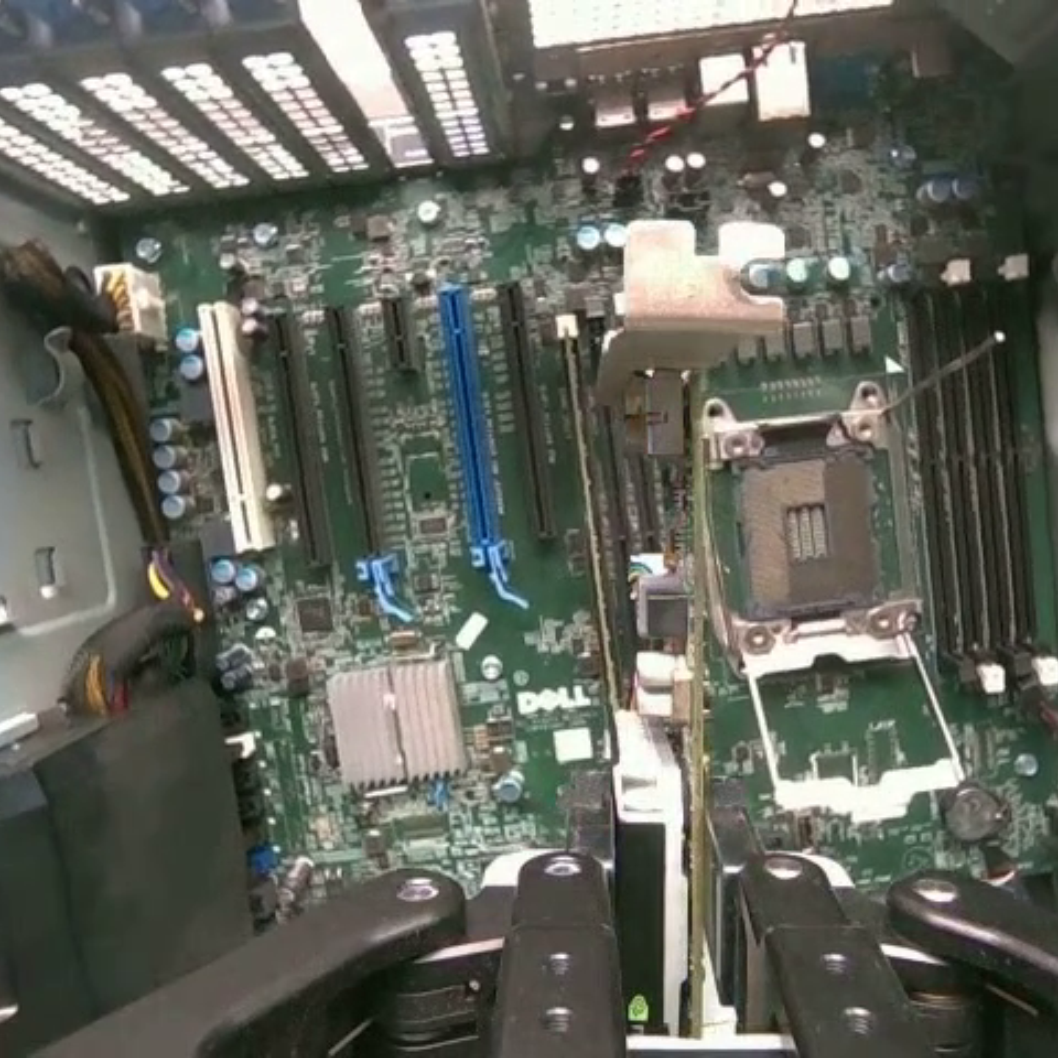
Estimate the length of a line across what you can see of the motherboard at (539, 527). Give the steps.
True span ≈ 30.6 cm
Opposite edges: (208, 578), (1041, 451)
Span in the image = √((1041 - 208)² + (578 - 451)²) = 843 px
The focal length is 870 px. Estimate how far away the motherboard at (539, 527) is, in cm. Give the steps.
Distance = focal length × true span / span in the image = 870 × 30.6 / 843 = 31.6 cm
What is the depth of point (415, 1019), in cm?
9.3
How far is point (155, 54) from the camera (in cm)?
20.3
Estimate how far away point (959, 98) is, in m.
0.31
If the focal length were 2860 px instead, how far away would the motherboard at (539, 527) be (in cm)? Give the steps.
Distance = focal length × true span / span in the image = 2860 × 30.6 / 843 = 103.8 cm
